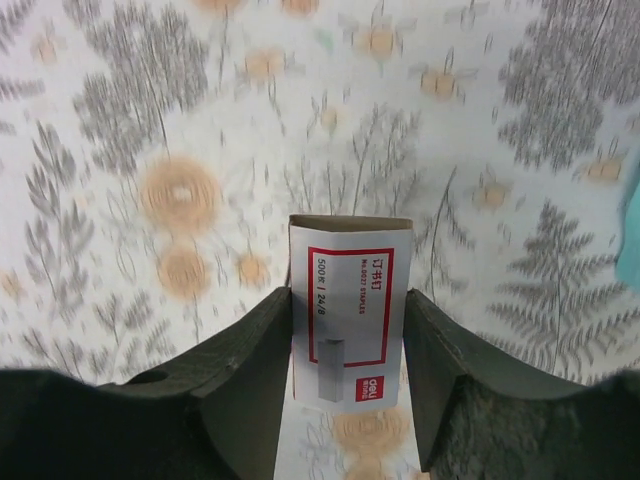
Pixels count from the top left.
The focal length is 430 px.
Q: How much depth separates pixel x=549, y=381 from pixel x=561, y=158 (inches)? Number only.
A: 5.6
Q: Depth to pixel x=406, y=239, please. Report lengths in inches. Number only.
A: 5.2
Q: Give me the range from the camera to pixel x=580, y=257. Report lengths in inches. Number only.
A: 8.7
